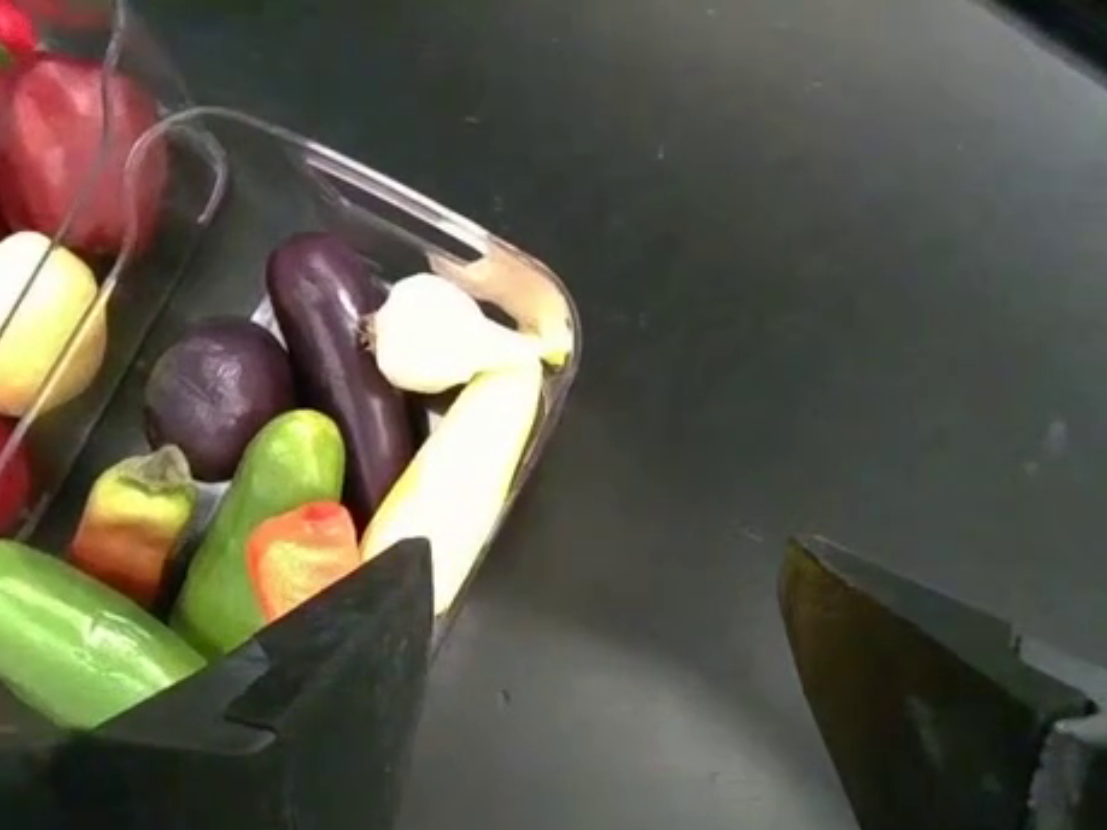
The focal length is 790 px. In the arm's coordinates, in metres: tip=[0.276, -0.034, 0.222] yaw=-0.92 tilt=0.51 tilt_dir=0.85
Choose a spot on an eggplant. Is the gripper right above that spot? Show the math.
Eggplant: pixel (341, 338)
Spot straight below the gripper: (636, 554)
Gap right in the picture ≈ -0.116 m
Gap up in the picture ≈ 0.085 m
Picture right, in the arm's axes = (cos(yaw), sin(yaw)) = (cos(-0.92), sin(-0.92)) = (0.606, -0.796)
Picture up, in the arm's axes = (-sin(yaw), cos(yaw)) = (0.796, 0.606)
Move = gap right × picture right + gap up × picture up = -0.116 × (0.606, -0.796) + 0.085 × (0.796, 0.606) = (-0.003, 0.144) m
Target = tip + move = (0.276, -0.034) + (-0.003, 0.144) = (0.273, 0.110) m
Length of the move = √((-0.003)² + 0.144²) = 0.144 m
Lined up (within 0.02 m)? 0.144 ≥ 0.02, so no
